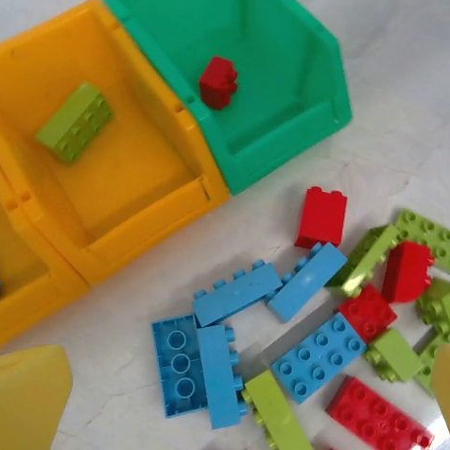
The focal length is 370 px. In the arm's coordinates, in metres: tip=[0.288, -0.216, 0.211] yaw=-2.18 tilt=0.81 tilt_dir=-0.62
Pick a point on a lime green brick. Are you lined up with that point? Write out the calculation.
Lime green brick: pixel (74, 120)
Going straight down, the gripper lands at: (247, 362)
Gap right in the image: about -0.138 m
Gap up in the image: about 0.184 m
Image right, in the arm's axes = (cos(yaw), sin(yaw)) = (cos(-2.18), sin(-2.18)) = (-0.572, -0.820)
Image up, in the arm's axes = (-sin(yaw), cos(yaw)) = (0.820, -0.572)
Move = gap right * image right + gap up * image up = -0.138 * (-0.572, -0.820) + 0.184 * (0.820, -0.572) = (0.230, 0.008) m
New position = tip + move = (0.288, -0.216) + (0.230, 0.008) = (0.518, -0.208) m
Distance to move = sqrt(0.230^2 + 0.008^2) = 0.230 m
Lined up (within 0.02 m)? 0.230 >= 0.02, so no
